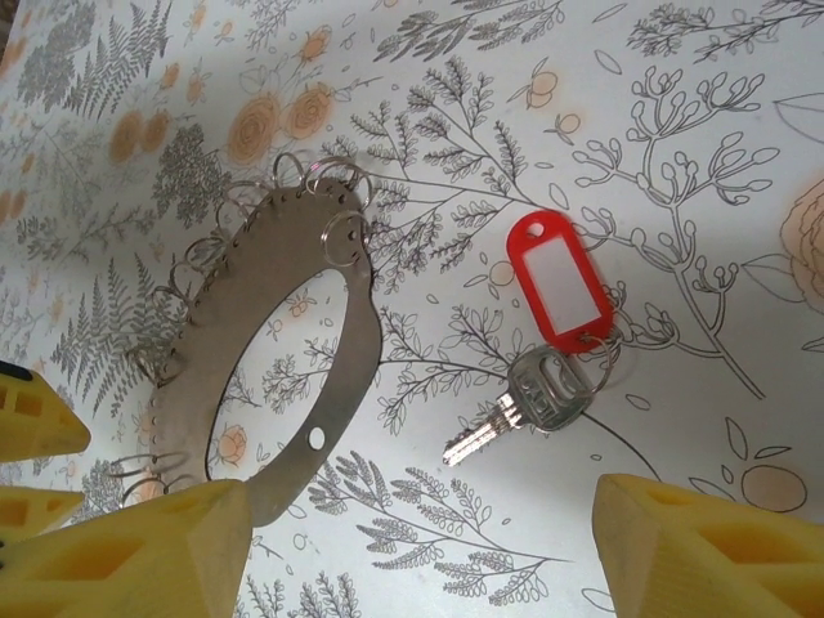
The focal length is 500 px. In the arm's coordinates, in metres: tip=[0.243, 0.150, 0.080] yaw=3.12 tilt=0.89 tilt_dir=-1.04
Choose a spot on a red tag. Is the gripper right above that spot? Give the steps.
Red tag: at (560, 282)
Where the gripper would land: (547, 482)
Offset right in the picture ~ 0.011 m
Offset up in the picture ~ 0.058 m
Picture right, in the arm's axes = (cos(yaw), sin(yaw)) = (cos(3.12), sin(3.12)) = (-1.000, 0.022)
Picture up, in the arm's axes = (-sin(yaw), cos(yaw)) = (-0.022, -1.000)
Move = offset right * picture right + offset up * picture up = 0.011 * (-1.000, 0.022) + 0.058 * (-0.022, -1.000) = (-0.012, -0.058) m
Target = tip + move = (0.243, 0.150) + (-0.012, -0.058) = (0.231, 0.092) m
Distance to move = sqrt((-0.012)**2 + (-0.058)**2) = 0.059 m
Lined up (within 0.02 m)? 0.059 >= 0.02, so no
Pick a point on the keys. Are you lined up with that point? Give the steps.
Keys: at (550, 388)
Where the gripper would land: (547, 482)
Offset right in the picture ~ 0.004 m
Offset up in the picture ~ 0.027 m
Picture right, in the arm's axes = (cos(yaw), sin(yaw)) = (cos(3.12), sin(3.12)) = (-1.000, 0.022)
Picture up, in the arm's axes = (-sin(yaw), cos(yaw)) = (-0.022, -1.000)
Move = offset right * picture right + offset up * picture up = 0.004 * (-1.000, 0.022) + 0.027 * (-0.022, -1.000) = (-0.005, -0.027) m
Target = tip + move = (0.243, 0.150) + (-0.005, -0.027) = (0.238, 0.123) m
Distance to move = sqrt((-0.005)**2 + (-0.027)**2) = 0.027 m
Lined up (within 0.02 m)? 0.027 >= 0.02, so no
